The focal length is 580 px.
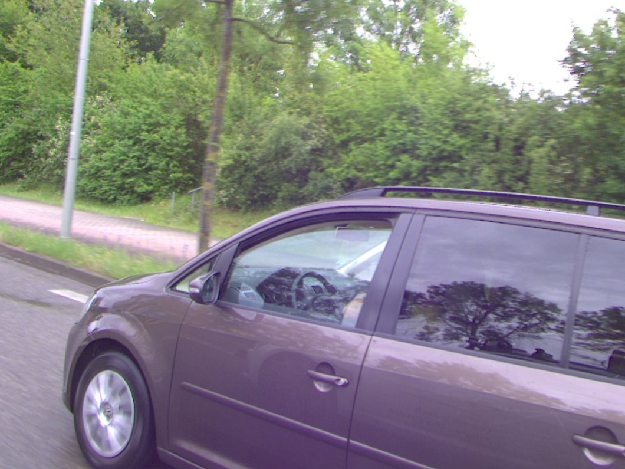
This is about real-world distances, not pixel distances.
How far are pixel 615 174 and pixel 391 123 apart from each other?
19.0 feet

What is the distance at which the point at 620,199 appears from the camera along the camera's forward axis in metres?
11.4

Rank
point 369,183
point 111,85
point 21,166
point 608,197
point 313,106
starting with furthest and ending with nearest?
point 21,166 → point 111,85 → point 313,106 → point 369,183 → point 608,197

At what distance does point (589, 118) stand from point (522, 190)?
2.03 m

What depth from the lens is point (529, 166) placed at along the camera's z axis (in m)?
13.0

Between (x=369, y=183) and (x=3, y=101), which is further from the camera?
(x=3, y=101)

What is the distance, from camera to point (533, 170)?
12564 mm

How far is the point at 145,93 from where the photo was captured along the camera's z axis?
23.6 m

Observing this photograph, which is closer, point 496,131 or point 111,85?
point 496,131

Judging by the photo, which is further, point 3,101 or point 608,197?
point 3,101

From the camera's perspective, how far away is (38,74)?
3029 cm

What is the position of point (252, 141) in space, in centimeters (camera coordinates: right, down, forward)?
(-182, -283, 1859)

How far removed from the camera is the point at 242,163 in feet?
62.4

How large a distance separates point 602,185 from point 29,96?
2562 cm

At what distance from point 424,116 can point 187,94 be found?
11.0 metres

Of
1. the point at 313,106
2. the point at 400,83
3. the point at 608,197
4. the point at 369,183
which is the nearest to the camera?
the point at 608,197

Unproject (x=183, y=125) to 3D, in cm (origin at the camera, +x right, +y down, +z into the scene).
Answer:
(-471, -390, 2229)

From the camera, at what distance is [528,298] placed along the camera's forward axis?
2.31 metres

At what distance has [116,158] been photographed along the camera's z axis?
22.5 m

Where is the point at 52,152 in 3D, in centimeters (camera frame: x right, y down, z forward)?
(-1045, -324, 2503)

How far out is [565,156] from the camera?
12719 millimetres

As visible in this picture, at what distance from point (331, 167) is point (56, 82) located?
17.0 meters

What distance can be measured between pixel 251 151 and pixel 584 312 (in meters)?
17.8
